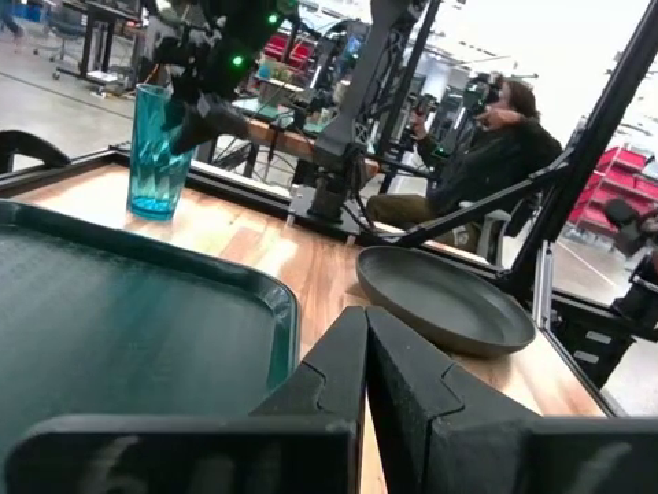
Prompt: Check which of the spot at (143, 253) and the spot at (540, 41) is farther from the camera.
Response: The spot at (540, 41)

Prompt: The spot at (177, 239) — depth? (Unit: meters)
Response: 0.566 m

Prompt: What's the camera's distance to the spot at (422, 460)? (Unit: meters)
Response: 0.064 m

Prompt: 10 m — is the spot at (655, 183) closer than that to the camera?
Response: Yes

Prompt: I'm trying to tell which is farther from the camera, the spot at (40, 281) or the spot at (639, 373).
Response: The spot at (639, 373)

Prompt: If you stretched a string from the spot at (655, 183) straight to the spot at (422, 460), how long would it be? (Unit: meters)
Response: 6.105 m

